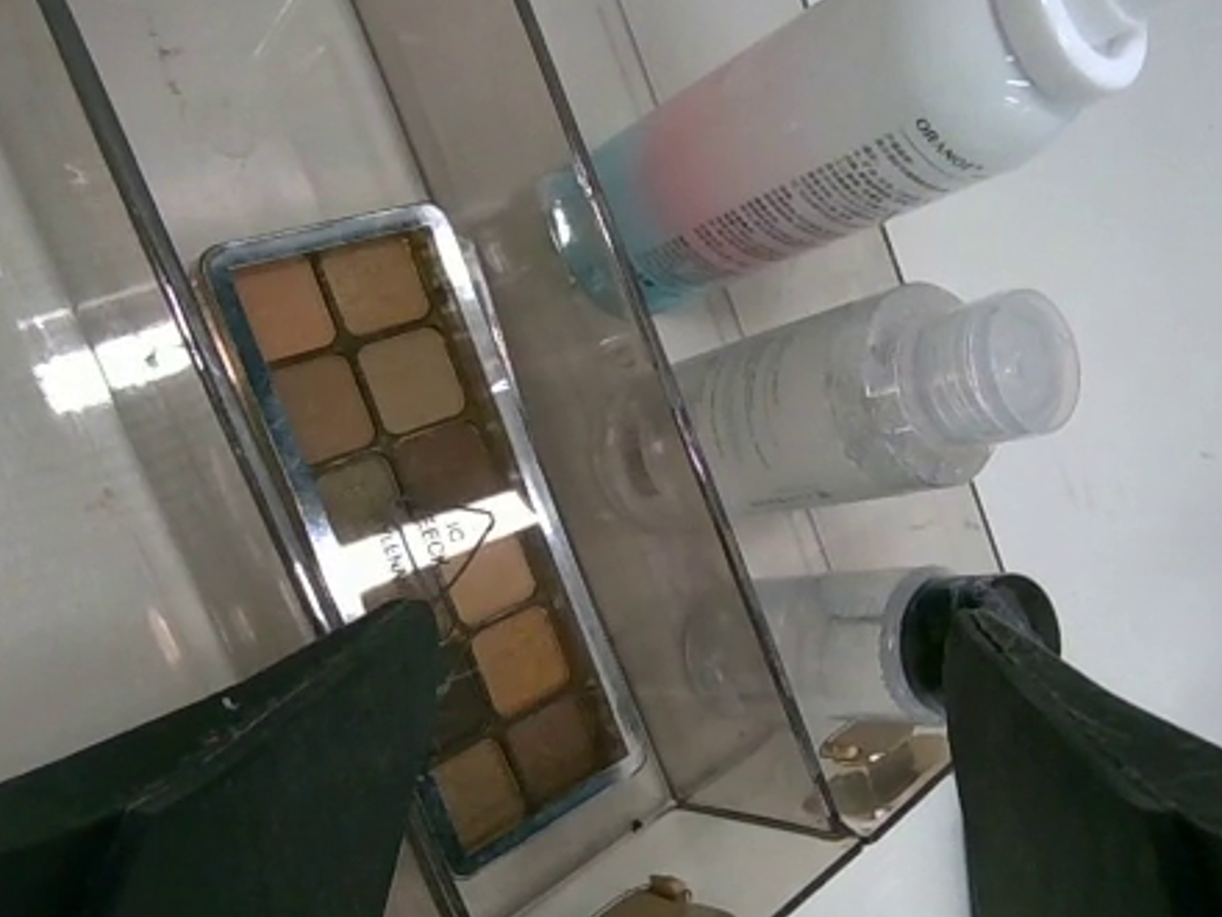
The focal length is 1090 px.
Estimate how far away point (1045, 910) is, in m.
0.101
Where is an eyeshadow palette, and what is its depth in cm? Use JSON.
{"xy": [356, 326], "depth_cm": 21.7}
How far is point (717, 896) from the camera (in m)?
0.231
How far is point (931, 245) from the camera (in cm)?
36.0
